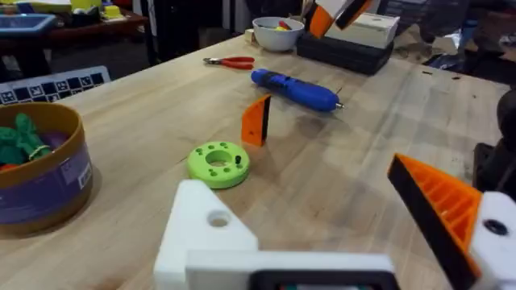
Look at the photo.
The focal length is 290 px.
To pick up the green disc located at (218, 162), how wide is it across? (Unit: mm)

85 millimeters

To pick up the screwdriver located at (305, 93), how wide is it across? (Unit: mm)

44 millimeters

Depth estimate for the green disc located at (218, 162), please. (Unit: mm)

442 millimeters

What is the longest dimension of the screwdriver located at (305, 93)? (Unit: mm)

218 millimeters

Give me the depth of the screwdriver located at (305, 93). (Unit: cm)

58.4 centimeters

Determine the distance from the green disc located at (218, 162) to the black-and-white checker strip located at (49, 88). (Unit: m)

1.331 meters

